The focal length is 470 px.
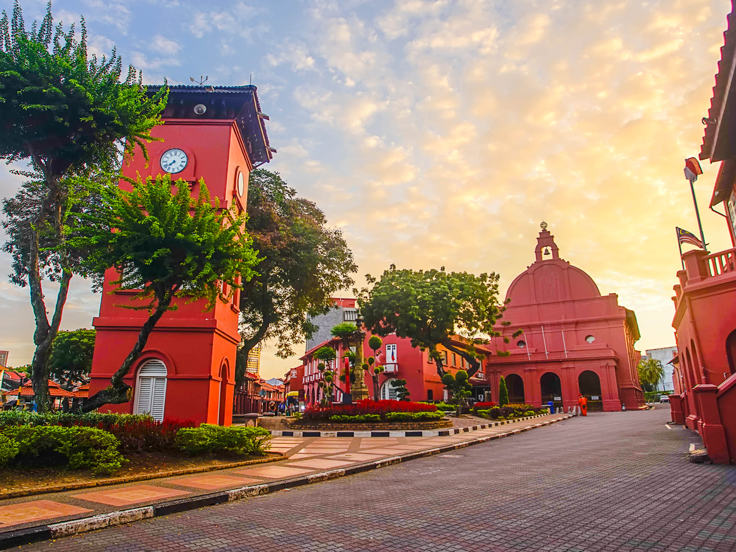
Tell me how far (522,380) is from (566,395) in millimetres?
4916

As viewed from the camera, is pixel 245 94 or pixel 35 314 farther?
pixel 245 94

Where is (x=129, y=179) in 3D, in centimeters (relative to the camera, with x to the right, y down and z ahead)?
(-535, -216, 1060)

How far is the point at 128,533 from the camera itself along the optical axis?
15.9 feet

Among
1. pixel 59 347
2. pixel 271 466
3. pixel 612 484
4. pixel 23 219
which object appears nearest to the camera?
pixel 612 484

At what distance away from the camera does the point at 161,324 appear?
1463cm

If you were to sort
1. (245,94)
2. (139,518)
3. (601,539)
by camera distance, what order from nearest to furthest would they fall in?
(601,539), (139,518), (245,94)

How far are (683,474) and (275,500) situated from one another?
6.49 metres

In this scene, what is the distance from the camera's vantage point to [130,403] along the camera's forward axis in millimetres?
13938

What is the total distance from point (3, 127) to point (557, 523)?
43.0 feet

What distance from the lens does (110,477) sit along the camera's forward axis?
293 inches

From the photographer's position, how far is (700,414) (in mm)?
9961

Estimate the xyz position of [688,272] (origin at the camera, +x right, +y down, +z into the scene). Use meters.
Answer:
(8.69, -0.10, 12.79)

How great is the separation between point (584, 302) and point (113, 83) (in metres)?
39.7

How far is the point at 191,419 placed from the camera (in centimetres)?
1384

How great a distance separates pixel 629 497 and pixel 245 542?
15.9ft

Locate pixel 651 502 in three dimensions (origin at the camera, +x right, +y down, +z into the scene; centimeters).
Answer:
(347, 278, 578)

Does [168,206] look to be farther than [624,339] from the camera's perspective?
No

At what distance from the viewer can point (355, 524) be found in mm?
5070

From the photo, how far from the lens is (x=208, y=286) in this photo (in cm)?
1166

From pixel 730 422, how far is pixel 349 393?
52.6 ft

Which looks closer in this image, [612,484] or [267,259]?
[612,484]

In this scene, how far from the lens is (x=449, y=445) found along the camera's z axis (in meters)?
13.1
